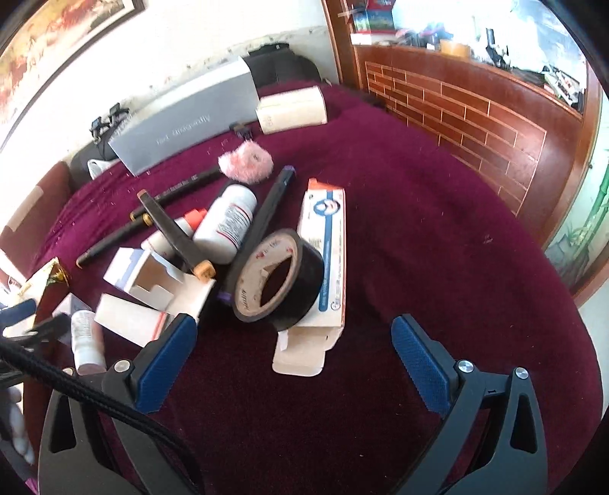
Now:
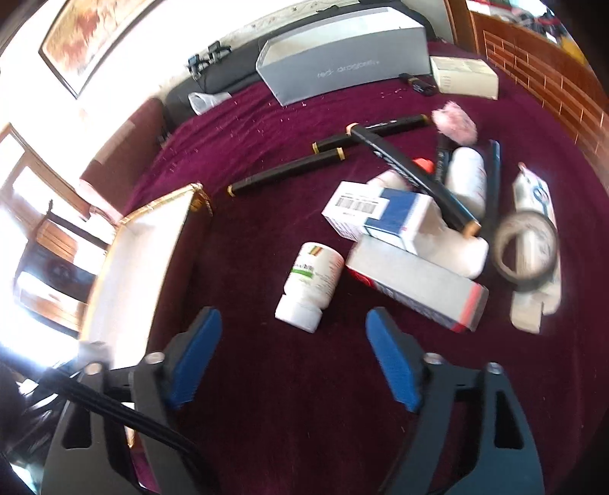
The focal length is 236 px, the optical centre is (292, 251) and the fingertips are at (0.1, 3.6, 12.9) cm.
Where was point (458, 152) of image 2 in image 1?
[224, 193]
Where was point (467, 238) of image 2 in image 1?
[205, 281]
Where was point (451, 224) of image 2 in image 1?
[190, 270]
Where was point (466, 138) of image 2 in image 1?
[251, 175]
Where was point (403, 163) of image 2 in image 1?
[159, 221]
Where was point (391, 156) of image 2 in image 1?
[155, 217]
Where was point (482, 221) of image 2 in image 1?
[233, 259]
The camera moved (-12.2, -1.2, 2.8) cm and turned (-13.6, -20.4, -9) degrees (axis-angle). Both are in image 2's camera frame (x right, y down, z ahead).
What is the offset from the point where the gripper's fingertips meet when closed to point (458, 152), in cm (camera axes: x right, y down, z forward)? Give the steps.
Same point in image 1: (224, 193)
Lens distortion: too large to triangulate
Depth: about 15.1 cm
Right of the camera: about 14.2 cm
Down from the camera: about -8.5 cm
Offset = (right, down, depth) - fingertips = (14.2, -8.5, 15.1) - (0.1, 3.6, 12.9) = (14.1, -12.1, 2.2) cm
Between the fingers? no
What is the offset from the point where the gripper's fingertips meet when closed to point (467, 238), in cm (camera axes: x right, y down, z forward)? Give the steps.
Same point in image 1: (205, 281)
Lens distortion: too large to triangulate
Depth: about 12.4 cm
Right of the camera: about 11.5 cm
Down from the camera: about -0.8 cm
Offset = (right, down, depth) - fingertips = (11.5, -0.8, 12.4) - (0.1, 3.6, 12.9) = (11.4, -4.4, -0.5) cm
Between the fingers? no
